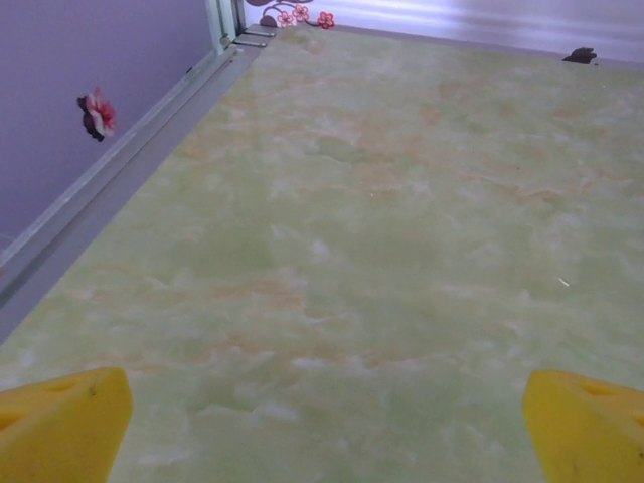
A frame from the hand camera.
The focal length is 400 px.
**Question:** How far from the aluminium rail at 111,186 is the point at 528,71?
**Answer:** 393 mm

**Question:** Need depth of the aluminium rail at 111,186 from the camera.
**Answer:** 291 mm

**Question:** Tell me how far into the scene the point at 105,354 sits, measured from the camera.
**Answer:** 186 mm

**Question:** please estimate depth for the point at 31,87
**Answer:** 280 mm

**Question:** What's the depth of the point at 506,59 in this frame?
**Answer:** 401 mm

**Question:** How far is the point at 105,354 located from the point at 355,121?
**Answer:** 241 mm

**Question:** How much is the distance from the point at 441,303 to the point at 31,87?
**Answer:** 314 mm

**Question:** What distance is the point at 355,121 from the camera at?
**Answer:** 321 mm

